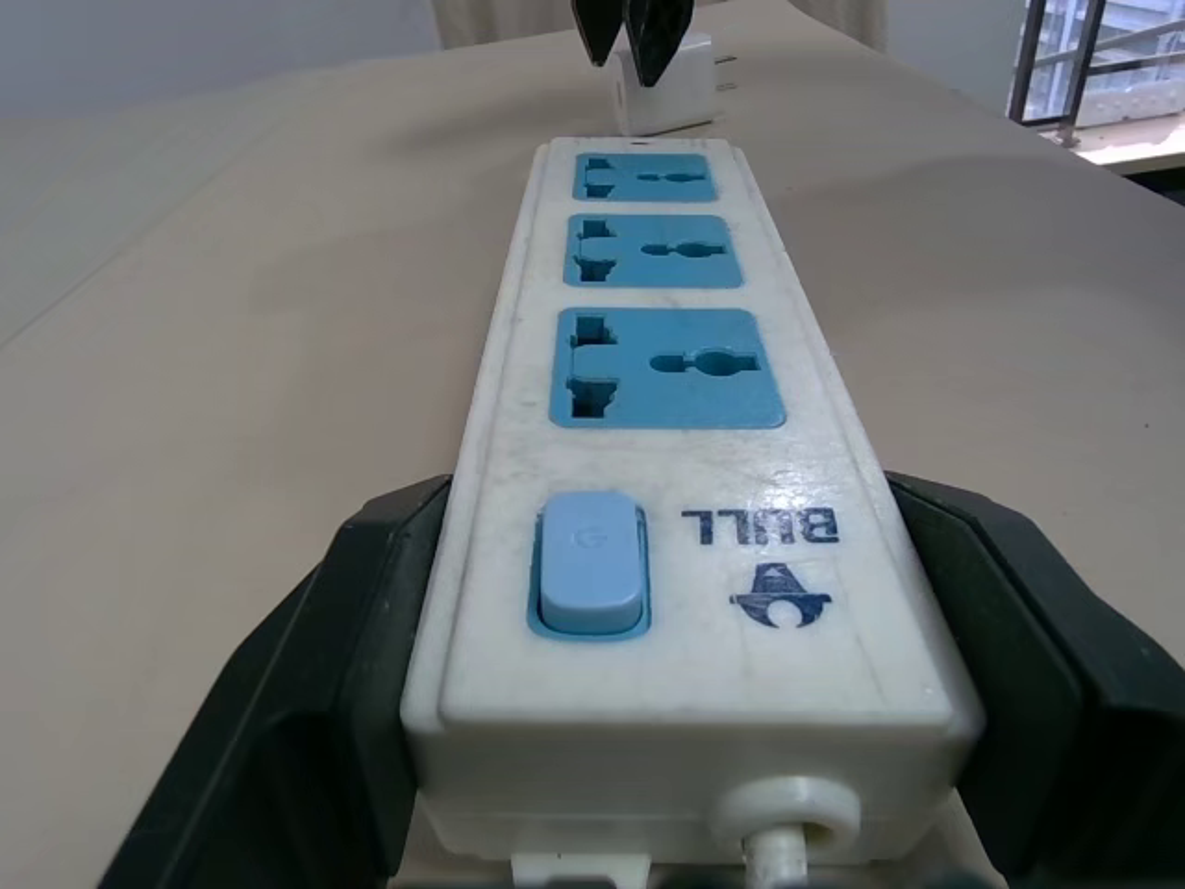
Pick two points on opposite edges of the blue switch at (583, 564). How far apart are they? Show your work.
Real size ≈ 1.1 cm
Edge pixels: (539, 564), (645, 564)
Apparent size = 645 - 539 = 106 px
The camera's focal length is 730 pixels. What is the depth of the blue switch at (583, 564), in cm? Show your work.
Distance = focal length * real size / apparent size = 730 * 1.1 / 106 = 7.6 cm
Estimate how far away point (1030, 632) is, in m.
0.062
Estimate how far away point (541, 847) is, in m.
0.078
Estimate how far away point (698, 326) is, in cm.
12.0
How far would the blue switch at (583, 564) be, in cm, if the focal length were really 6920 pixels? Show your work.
Distance = focal length * real size / apparent size = 6920 * 1.1 / 106 = 71.8 cm
